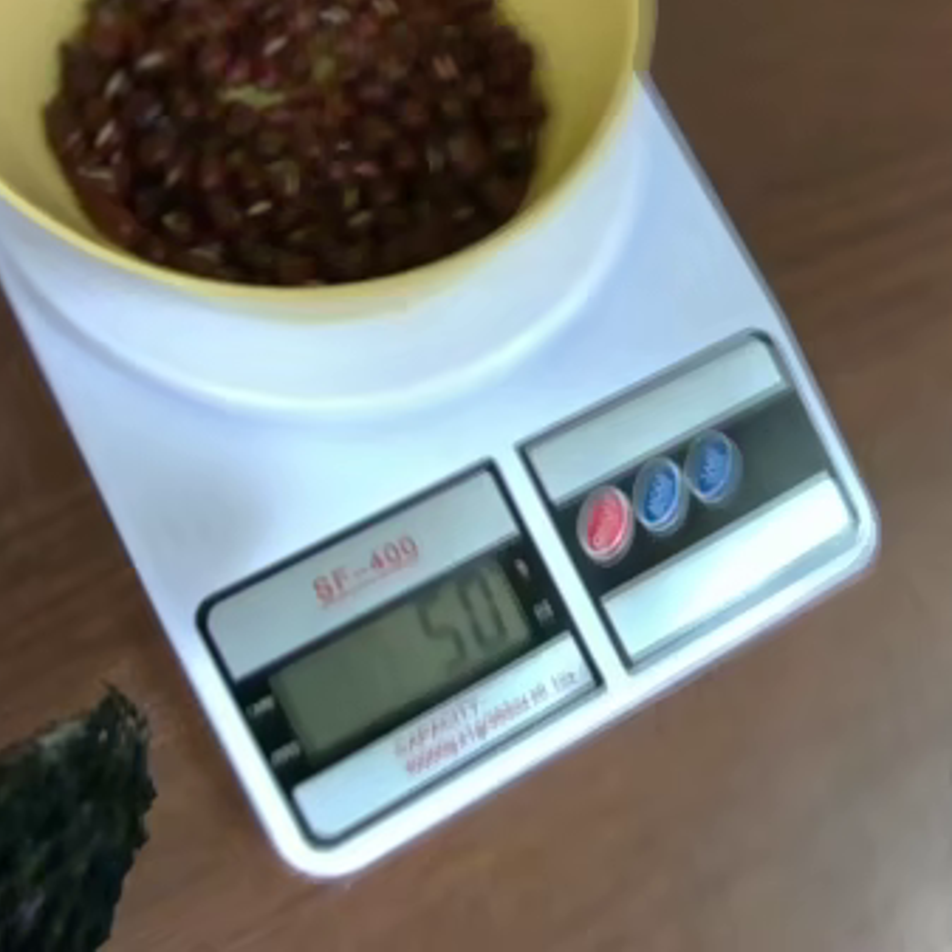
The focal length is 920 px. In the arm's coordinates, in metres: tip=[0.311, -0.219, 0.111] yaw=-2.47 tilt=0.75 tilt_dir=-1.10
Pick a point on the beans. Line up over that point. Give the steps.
Beans: pixel (292, 88)
Where the gripper would land: (495, 735)
Offset right in the image: about -0.048 m
Offset up in the image: about 0.125 m
Image right, in the arm's axes = (cos(yaw), sin(yaw)) = (cos(-2.47), sin(-2.47)) = (-0.783, -0.622)
Image up, in the arm's axes = (-sin(yaw), cos(yaw)) = (0.622, -0.783)
Move = offset right * image right + offset up * image up = -0.048 * (-0.783, -0.622) + 0.125 * (0.622, -0.783) = (0.115, -0.068) m
New position = tip + move = (0.311, -0.219) + (0.115, -0.068) = (0.426, -0.287) m
Length of the move = sqrt(0.115^2 + (-0.068)^2) = 0.134 m
Lined up before moving (within 0.02 m)? 0.134 >= 0.02, so no
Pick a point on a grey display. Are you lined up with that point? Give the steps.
Grey display: pixel (425, 645)
Where the gripper would land: (495, 735)
Offset right in the image: about -0.016 m
Offset up in the image: about 0.019 m
Image right, in the arm's axes = (cos(yaw), sin(yaw)) = (cos(-2.47), sin(-2.47)) = (-0.783, -0.622)
Image up, in the arm's axes = (-sin(yaw), cos(yaw)) = (0.622, -0.783)
Move = offset right * image right + offset up * image up = -0.016 * (-0.783, -0.622) + 0.019 * (0.622, -0.783) = (0.024, -0.005) m
New position = tip + move = (0.311, -0.219) + (0.024, -0.005) = (0.335, -0.224) m
Length of the move = sqrt(0.024^2 + (-0.005)^2) = 0.025 m
Lined up (within 0.02 m)? 0.025 >= 0.02, so no
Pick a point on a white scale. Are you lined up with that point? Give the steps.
White scale: pixel (111, 416)
Where the gripper would land: (495, 735)
Offset right in the image: about -0.081 m
Offset up in the image: about 0.062 m
Image right, in the arm's axes = (cos(yaw), sin(yaw)) = (cos(-2.47), sin(-2.47)) = (-0.783, -0.622)
Image up, in the arm's axes = (-sin(yaw), cos(yaw)) = (0.622, -0.783)
Move = offset right * image right + offset up * image up = -0.081 * (-0.783, -0.622) + 0.062 * (0.622, -0.783) = (0.102, 0.002) m
New position = tip + move = (0.311, -0.219) + (0.102, 0.002) = (0.413, -0.217) m
Length of the move = sqrt(0.102^2 + 0.002^2) = 0.102 m
Lined up (within 0.02 m)? 0.102 >= 0.02, so no
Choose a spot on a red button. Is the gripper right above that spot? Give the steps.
Red button: pixel (608, 526)
Where the gripper would land: (495, 735)
Offset right in the image: about 0.023 m
Offset up in the image: about 0.045 m
Image right, in the arm's axes = (cos(yaw), sin(yaw)) = (cos(-2.47), sin(-2.47)) = (-0.783, -0.622)
Image up, in the arm's axes = (-sin(yaw), cos(yaw)) = (0.622, -0.783)
Move = offset right * image right + offset up * image up = 0.023 * (-0.783, -0.622) + 0.045 * (0.622, -0.783) = (0.010, -0.050) m
New position = tip + move = (0.311, -0.219) + (0.010, -0.050) = (0.321, -0.269) m
Length of the move = sqrt(0.010^2 + (-0.050)^2) = 0.051 m
Lined up (within 0.02 m)? 0.051 >= 0.02, so no
